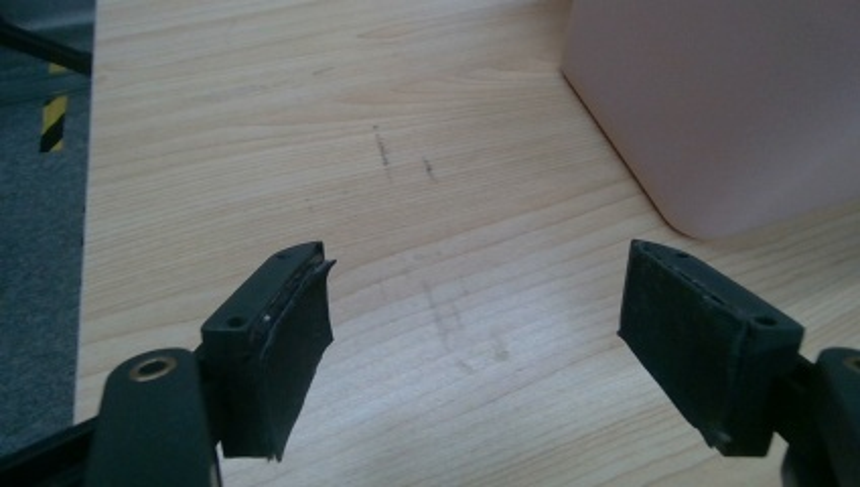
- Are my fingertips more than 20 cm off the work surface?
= No.
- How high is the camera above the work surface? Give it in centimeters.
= 18.5
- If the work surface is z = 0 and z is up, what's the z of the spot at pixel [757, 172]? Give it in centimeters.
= 4.7
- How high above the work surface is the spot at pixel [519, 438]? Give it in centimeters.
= 0.0
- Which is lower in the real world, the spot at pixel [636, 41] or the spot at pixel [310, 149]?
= spot at pixel [310, 149]
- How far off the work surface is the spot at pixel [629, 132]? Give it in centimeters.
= 1.7
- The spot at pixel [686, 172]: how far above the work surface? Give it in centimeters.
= 2.8
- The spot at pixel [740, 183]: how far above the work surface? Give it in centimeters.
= 3.8
